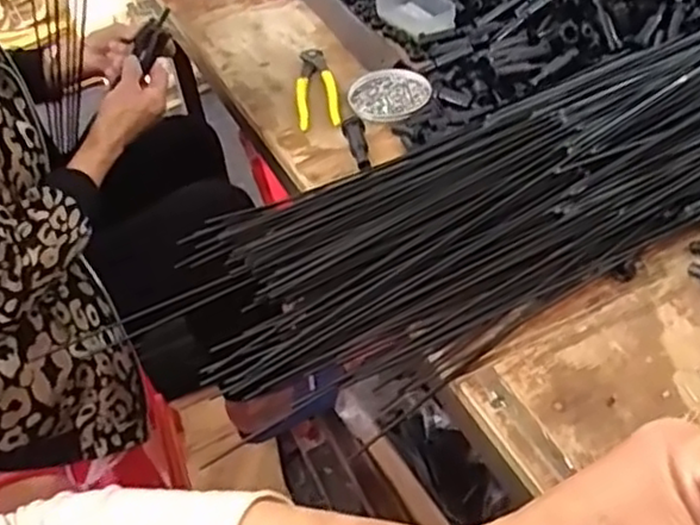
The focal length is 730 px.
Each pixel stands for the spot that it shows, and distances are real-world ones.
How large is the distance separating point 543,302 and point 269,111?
0.388 metres

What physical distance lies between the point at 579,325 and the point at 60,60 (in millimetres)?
722

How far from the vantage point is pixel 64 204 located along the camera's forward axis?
2.428 feet

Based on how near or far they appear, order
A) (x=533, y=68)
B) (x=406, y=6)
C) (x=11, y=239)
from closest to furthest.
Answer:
1. (x=11, y=239)
2. (x=533, y=68)
3. (x=406, y=6)

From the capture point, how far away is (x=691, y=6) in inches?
29.66

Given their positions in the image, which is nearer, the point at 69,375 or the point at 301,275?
the point at 301,275

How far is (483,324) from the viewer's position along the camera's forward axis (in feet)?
1.831

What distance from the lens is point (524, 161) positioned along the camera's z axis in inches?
24.40

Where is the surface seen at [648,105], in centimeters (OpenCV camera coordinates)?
(26.2, -13.9, 63.1)

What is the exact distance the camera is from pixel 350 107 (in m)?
0.794

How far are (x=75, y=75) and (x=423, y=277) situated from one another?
0.600 m

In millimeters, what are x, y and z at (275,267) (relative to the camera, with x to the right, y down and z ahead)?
(-61, 2, 601)

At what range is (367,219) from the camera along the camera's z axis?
2.024 feet

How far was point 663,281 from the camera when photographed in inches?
22.62

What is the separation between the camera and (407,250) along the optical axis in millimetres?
593

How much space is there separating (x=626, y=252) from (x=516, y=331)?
11.4 cm

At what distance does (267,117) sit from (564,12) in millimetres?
357

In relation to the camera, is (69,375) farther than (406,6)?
No

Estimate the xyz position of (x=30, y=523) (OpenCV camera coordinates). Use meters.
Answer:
(-0.152, 0.121, 0.366)

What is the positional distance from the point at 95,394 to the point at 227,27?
509 mm

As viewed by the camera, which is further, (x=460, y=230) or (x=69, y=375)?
(x=69, y=375)

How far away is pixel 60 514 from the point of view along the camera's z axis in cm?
36.7

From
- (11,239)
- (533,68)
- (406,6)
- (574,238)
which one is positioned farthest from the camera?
(406,6)
